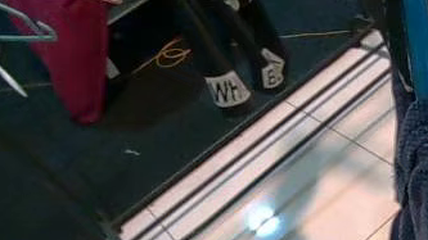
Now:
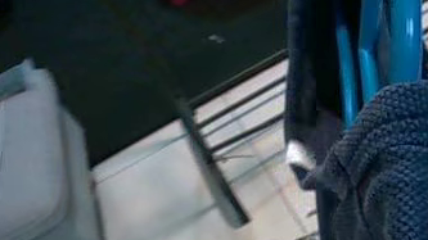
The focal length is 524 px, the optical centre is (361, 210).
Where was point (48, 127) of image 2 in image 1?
out of view
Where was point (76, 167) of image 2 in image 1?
out of view
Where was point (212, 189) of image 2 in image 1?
out of view
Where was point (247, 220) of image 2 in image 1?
out of view
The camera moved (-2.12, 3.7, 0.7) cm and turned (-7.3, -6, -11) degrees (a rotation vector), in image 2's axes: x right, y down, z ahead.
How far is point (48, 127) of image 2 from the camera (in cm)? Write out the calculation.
In image 1: out of view, so can't triangulate
Estimated depth ~ 105.5 cm
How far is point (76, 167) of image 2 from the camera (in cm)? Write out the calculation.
In image 1: out of view, so can't triangulate
Estimated depth ~ 112.3 cm
